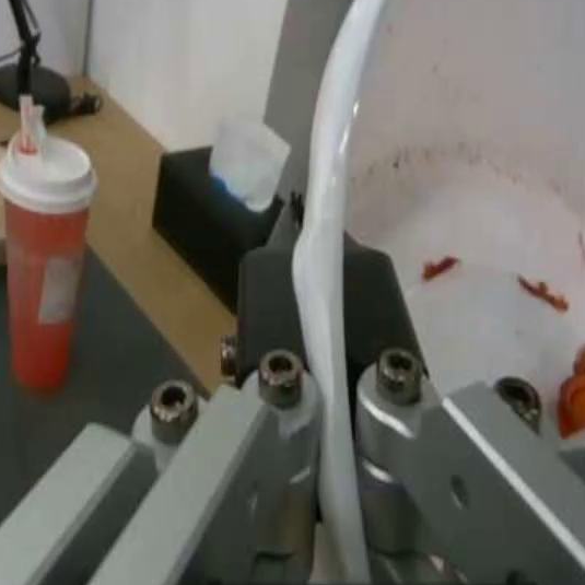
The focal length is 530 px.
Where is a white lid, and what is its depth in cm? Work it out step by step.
Location: (50, 182)
Edges: (0, 163), (96, 187)
Apparent size = sqrt((96 - 0)**2 + (187 - 163)**2) = 99 px
Physical size ~ 8.7 cm
Distance from the camera = focal length * physical size / apparent size = 530 * 8.7 / 99 = 46.6 cm
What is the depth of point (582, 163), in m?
0.199
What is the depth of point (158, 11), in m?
1.025
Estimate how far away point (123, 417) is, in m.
0.567
